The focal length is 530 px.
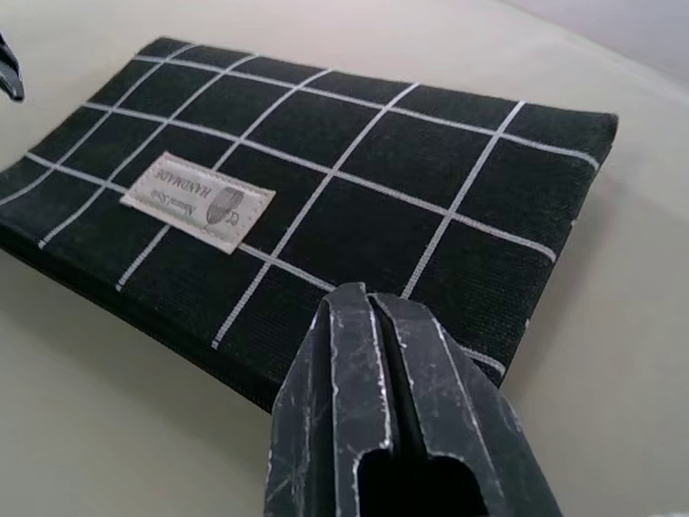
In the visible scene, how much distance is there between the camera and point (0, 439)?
15.6cm

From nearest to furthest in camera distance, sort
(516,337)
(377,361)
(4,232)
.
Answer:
(377,361)
(516,337)
(4,232)

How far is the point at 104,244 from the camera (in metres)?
0.17

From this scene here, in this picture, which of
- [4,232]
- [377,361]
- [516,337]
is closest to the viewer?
[377,361]

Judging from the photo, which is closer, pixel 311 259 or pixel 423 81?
pixel 311 259

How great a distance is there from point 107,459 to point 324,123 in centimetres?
12.8

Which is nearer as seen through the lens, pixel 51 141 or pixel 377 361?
pixel 377 361

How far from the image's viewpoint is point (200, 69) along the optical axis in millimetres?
226

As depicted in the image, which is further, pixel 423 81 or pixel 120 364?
pixel 423 81

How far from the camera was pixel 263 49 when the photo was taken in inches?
10.34

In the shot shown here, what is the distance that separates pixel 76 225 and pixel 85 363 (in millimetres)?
50

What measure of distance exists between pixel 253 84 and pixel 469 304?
0.13 metres

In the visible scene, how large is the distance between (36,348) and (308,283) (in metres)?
0.10

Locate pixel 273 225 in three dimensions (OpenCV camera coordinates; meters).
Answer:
(-0.022, -0.010, 0.166)

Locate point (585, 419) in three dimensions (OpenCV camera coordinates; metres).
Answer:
(0.060, 0.040, 0.134)

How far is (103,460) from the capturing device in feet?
0.48

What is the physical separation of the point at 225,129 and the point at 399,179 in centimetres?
7.2

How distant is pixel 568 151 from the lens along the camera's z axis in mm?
163

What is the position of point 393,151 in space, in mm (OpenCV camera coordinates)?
(16, -36, 175)

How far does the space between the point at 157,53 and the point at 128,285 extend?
13.3cm

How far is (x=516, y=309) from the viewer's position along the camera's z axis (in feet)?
0.44

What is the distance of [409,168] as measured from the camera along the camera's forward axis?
0.559 ft

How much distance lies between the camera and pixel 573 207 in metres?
0.15
